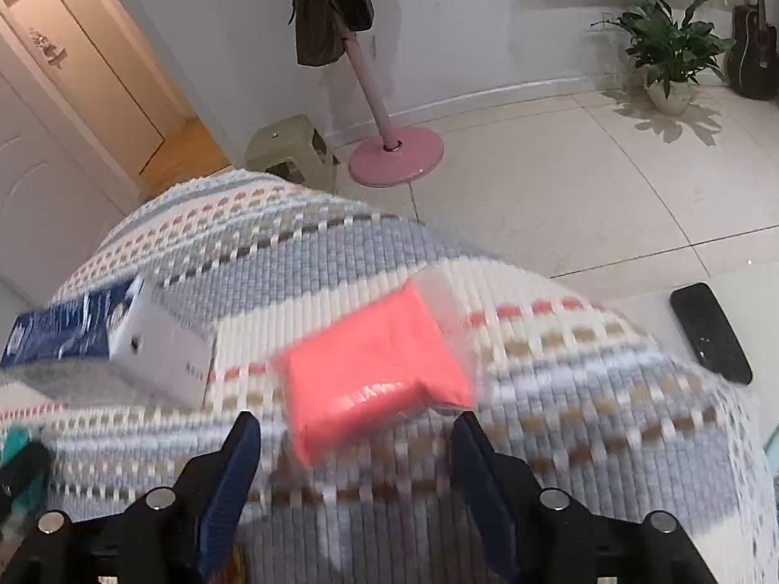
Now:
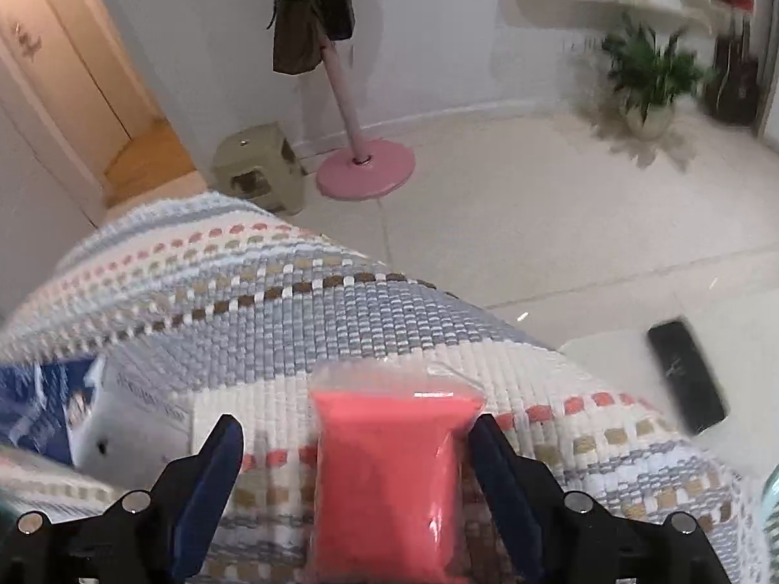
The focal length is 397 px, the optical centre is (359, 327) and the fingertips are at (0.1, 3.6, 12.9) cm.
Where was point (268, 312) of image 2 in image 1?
[282, 250]
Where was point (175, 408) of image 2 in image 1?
[201, 332]
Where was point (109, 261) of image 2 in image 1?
[148, 229]
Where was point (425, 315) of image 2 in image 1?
[411, 240]
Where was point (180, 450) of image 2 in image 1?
[203, 362]
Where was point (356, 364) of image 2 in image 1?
[352, 283]
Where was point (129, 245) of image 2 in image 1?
[166, 215]
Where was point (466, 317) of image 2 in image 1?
[446, 242]
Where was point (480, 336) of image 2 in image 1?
[457, 255]
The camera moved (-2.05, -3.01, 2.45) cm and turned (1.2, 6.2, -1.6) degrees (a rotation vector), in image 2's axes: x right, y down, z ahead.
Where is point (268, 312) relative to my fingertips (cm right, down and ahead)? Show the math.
Same point in image 1: (282, 250)
Lens distortion: small
Without the rotation = (282, 250) rotated by (-1.2, -6.2, 1.6) degrees = (239, 254)
Disparity in y = 254 - 312 = -58 px
Pixels from centre = 254 - 327 = -73 px
Depth = (focal length * move down - pixels from centre * move ahead) / disparity = (397 * (-3.01) - (-73) * 2.45) / (-58) = (-1194.97 - (-178.85)) / (-58) = -1016.12 / (-58) = 17.5 cm
Right of the camera = (x - centre x) * depth / focal length = (268 - 359) * 17.5 / 397 = -4.0 cm
Down from the camera = (y - centre y) * depth / focal length = (312 - 327) * 17.5 / 397 = -0.7 cm
From the fingertips = (right, down, depth) - fingertips = (-4.0, -0.7, 17.5) - (0.1, 3.6, 12.9) = (-4.1, -4.3, 4.6) cm
Between the fingers? no
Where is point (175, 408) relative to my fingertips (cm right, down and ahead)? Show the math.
Same point in image 1: (201, 332)
Lens distortion: too large to triangulate
Depth ≈ 14.8 cm
Right of the camera ≈ -7.6 cm
Down from the camera ≈ 3.4 cm
From the fingertips = (right, down, depth) - fingertips = (-7.6, 3.4, 14.8) - (0.1, 3.6, 12.9) = (-7.7, -0.2, 1.9) cm
Between the fingers? no
